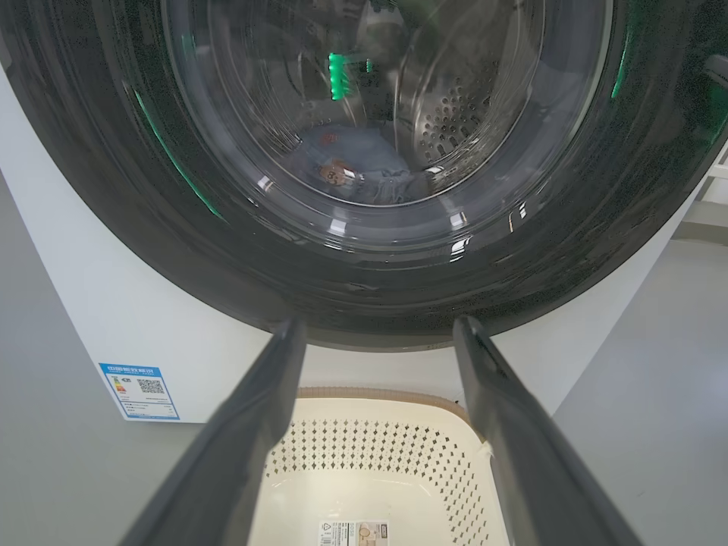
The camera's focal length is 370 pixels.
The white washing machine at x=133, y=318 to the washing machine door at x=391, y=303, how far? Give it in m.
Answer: 0.259 metres.
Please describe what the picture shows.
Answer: The picture shows the front of a white washing machine with some fabric inside its drum, a cream perforated basket below it, and two blurred gripper fingers in the foreground.
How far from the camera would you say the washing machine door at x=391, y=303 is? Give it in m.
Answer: 0.330 metres.
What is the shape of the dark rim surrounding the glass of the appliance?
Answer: The dark rim is round.
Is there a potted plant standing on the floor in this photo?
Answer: No, there is not.
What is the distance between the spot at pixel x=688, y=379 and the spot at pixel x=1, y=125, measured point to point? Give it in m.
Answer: 1.009 metres.
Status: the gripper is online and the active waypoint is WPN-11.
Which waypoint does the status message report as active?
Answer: The active waypoint is WPN-11.
